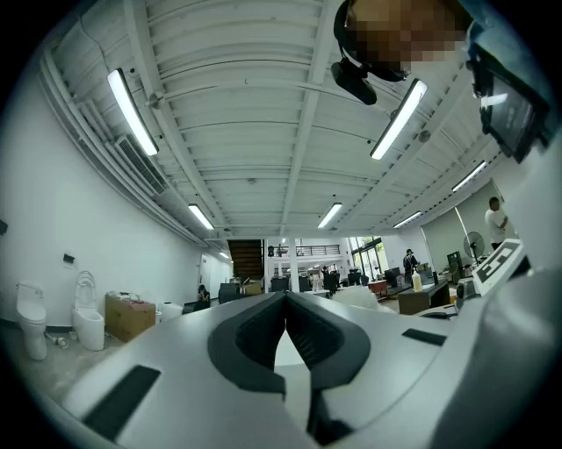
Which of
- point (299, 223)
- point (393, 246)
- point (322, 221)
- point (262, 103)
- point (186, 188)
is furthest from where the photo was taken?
point (393, 246)

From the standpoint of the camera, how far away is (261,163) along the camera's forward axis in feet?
6.701

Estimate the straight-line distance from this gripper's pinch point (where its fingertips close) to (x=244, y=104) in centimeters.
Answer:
187.5

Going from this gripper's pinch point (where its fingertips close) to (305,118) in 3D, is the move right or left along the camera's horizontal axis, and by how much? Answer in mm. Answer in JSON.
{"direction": "right", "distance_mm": 242}

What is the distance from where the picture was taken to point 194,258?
175.44 inches

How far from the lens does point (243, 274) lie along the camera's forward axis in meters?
5.137

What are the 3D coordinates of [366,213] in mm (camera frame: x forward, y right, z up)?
(3774, 2606, 388)

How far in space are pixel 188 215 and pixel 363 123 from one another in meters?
4.404

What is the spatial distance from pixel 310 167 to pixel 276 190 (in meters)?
0.876

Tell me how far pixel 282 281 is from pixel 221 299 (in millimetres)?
2022

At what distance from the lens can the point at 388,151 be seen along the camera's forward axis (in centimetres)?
173.5

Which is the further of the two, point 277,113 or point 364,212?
point 364,212

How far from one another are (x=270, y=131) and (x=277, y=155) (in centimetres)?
40.8

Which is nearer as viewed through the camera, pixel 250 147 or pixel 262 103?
pixel 262 103

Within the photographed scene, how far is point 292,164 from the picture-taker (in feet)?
6.533

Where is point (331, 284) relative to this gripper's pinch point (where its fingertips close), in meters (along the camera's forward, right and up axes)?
(4.199, 1.676, -2.023)

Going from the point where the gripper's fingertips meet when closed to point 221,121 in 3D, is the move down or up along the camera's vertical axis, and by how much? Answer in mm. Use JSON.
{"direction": "up", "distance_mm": 1379}

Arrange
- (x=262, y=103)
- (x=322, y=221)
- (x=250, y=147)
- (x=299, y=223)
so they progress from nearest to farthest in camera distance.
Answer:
(x=262, y=103), (x=250, y=147), (x=322, y=221), (x=299, y=223)

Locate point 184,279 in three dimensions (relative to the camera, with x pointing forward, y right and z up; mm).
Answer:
(3678, -3313, -1801)

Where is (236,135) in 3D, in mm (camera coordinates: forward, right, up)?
(1548, -639, 1234)

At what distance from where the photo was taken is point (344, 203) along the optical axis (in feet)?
10.714

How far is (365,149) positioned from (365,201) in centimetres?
155.9

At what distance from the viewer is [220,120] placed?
132.2 cm

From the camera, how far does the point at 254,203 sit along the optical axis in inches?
121.19

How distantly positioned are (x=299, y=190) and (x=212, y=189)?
6.058 feet

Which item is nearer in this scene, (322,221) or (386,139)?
(386,139)

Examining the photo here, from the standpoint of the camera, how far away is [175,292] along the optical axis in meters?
3.054
